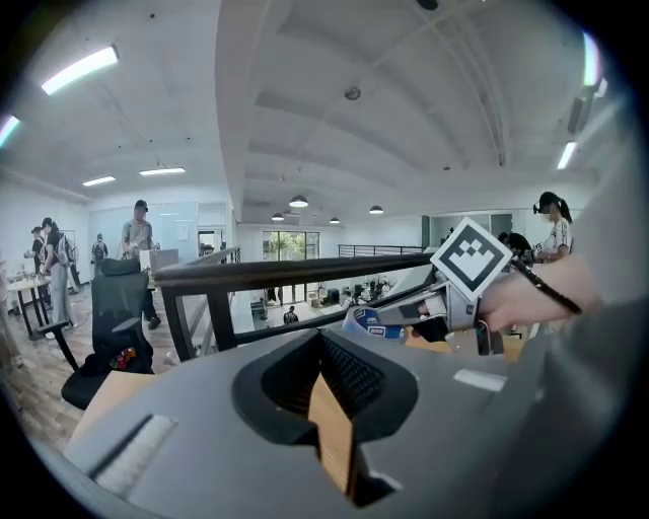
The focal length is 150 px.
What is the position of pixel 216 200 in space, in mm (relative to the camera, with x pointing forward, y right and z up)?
(4290, -3538, 1915)

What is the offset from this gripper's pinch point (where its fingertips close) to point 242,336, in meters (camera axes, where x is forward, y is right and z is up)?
(0.339, -0.280, -0.212)

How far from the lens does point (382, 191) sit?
22.511 feet

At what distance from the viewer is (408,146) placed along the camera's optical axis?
353.3 centimetres

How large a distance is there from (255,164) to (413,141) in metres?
4.855

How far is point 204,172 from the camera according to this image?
383.3 centimetres

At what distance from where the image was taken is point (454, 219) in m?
5.768

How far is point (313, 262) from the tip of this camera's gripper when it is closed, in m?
0.440

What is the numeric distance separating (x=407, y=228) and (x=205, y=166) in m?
8.277

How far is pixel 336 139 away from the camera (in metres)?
3.491

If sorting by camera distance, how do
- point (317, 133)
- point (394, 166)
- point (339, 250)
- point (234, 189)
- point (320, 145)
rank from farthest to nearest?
point (339, 250) → point (394, 166) → point (320, 145) → point (317, 133) → point (234, 189)

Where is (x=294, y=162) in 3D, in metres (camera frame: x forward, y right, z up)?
(4.469, -0.934, 3.109)

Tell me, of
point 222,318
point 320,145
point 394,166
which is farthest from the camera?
point 394,166

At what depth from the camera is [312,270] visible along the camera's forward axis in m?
0.530

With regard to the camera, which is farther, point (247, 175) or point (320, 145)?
point (247, 175)

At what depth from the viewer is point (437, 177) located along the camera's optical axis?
15.664 feet

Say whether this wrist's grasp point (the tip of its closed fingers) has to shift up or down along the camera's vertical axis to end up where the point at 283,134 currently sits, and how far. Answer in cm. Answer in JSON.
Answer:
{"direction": "up", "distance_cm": 318.2}

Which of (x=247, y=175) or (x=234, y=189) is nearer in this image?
(x=234, y=189)

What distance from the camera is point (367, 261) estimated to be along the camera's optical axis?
0.666 m

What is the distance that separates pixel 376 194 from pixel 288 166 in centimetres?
459.1

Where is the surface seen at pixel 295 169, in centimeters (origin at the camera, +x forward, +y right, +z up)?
(493.6, -98.0, 312.9)

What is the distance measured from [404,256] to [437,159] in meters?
5.596

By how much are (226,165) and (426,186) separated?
22.147 feet

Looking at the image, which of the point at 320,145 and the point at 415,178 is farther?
the point at 415,178

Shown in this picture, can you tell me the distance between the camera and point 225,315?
0.414 meters

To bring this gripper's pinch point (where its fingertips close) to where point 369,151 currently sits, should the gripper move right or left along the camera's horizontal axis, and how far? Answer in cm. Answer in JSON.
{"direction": "right", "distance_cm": 140.3}

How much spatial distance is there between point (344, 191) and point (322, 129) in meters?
3.848
